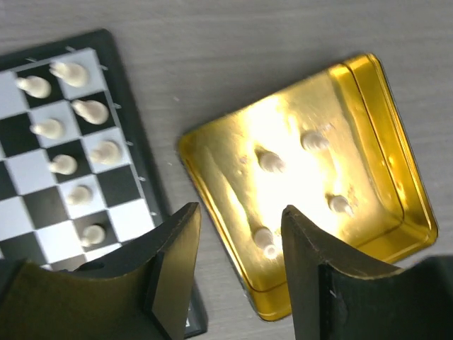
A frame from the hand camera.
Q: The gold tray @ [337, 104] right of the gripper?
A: Yes.
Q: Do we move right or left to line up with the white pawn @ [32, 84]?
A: My answer: left.
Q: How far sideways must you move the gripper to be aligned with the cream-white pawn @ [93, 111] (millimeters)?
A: 113 mm left.
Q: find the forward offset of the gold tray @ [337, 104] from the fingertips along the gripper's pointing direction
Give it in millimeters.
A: Approx. 147 mm.
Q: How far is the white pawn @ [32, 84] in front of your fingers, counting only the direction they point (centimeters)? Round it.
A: About 12 cm along the axis.
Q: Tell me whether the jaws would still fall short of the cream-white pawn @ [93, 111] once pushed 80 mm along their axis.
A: Yes.
